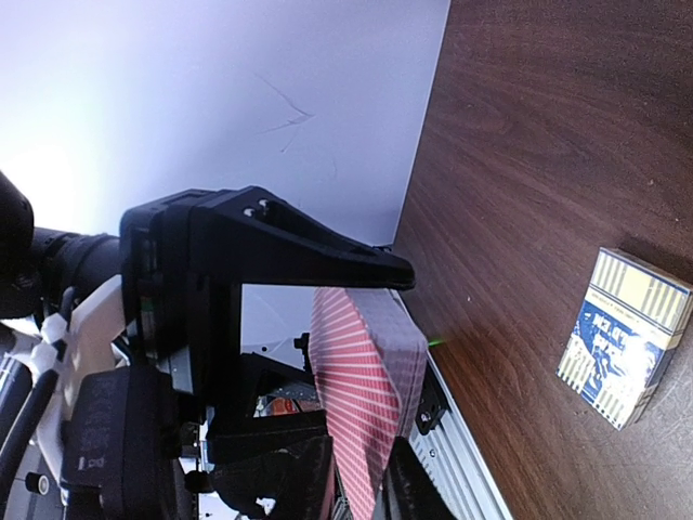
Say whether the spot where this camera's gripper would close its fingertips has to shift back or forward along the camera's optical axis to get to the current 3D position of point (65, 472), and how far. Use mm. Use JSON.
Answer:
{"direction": "back", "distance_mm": 48}

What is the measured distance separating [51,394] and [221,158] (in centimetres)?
47.4

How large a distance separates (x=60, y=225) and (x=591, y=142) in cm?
70.4

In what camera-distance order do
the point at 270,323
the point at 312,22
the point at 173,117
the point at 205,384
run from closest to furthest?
1. the point at 205,384
2. the point at 312,22
3. the point at 173,117
4. the point at 270,323

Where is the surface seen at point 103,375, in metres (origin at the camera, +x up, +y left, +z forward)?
(-0.030, 0.063, 0.075)

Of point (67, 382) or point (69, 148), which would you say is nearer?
point (67, 382)

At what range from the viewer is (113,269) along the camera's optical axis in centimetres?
12.3

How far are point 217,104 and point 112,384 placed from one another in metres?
0.457

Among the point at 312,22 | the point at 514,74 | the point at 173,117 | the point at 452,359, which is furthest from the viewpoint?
the point at 173,117

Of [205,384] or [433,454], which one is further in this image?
[433,454]

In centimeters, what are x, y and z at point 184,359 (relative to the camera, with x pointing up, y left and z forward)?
(-3.5, 5.8, 11.5)

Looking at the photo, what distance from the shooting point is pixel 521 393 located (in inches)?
10.63

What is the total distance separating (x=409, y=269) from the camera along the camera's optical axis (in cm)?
13.5

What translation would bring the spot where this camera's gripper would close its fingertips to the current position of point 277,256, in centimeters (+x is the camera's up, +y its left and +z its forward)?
(5.5, 2.5, 2.2)

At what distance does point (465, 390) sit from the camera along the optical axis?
0.349 metres

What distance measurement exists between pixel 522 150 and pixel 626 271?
0.150 m

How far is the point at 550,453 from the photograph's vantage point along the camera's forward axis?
0.226 metres

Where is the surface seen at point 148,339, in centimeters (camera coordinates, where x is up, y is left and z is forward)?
(-2.9, 7.1, 11.3)

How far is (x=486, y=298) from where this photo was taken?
327mm

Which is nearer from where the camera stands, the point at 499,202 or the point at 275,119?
the point at 499,202

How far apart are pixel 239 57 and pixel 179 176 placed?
0.189m

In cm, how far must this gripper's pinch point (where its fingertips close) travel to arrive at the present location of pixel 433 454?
35.0

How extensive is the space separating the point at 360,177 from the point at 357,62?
170 mm

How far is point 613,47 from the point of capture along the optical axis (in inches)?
6.93

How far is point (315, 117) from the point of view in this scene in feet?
1.567

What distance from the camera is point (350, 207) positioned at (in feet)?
1.849

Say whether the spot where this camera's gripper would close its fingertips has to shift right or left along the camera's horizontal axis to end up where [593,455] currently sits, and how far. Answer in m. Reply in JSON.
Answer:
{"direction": "right", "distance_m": 0.163}
